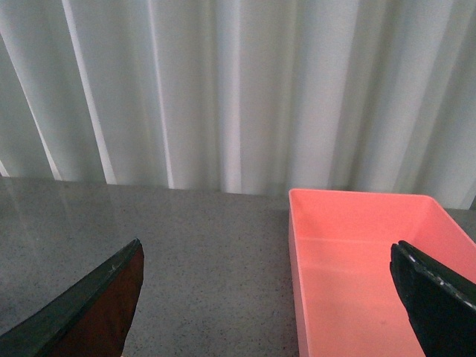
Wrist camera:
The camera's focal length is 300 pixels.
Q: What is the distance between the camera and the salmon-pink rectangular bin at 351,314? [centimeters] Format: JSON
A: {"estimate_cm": 41.4}
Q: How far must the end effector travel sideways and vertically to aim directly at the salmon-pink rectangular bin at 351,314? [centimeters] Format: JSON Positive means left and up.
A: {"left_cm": -15.1, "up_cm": -29.9}
